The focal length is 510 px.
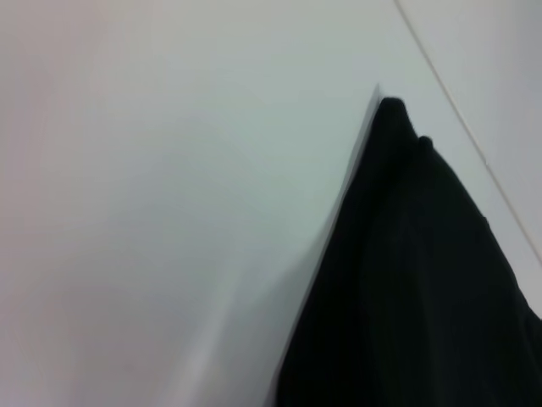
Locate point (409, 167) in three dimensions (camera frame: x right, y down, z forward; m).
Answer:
(0.083, -0.022, 0.297)

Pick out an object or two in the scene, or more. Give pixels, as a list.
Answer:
- shirt (414, 279)

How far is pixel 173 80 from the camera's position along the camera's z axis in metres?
0.18

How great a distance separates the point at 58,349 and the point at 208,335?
5.3 centimetres

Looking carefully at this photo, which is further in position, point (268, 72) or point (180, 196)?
point (268, 72)

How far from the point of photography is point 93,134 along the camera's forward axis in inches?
6.23

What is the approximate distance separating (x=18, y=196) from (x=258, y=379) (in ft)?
0.35

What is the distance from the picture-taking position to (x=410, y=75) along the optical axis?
0.32 metres

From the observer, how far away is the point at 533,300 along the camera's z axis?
1.363 ft

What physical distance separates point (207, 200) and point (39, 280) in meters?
0.07

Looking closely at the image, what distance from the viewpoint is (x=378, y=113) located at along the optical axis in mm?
285

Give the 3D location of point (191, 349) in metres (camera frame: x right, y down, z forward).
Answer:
(-0.024, 0.048, 0.172)

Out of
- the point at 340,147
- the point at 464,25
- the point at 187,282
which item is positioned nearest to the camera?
the point at 187,282

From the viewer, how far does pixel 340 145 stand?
255mm

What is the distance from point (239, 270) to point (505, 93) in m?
0.35

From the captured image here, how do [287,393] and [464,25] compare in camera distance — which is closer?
[287,393]

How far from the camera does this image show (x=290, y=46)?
0.775 feet

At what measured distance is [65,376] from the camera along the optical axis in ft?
0.46
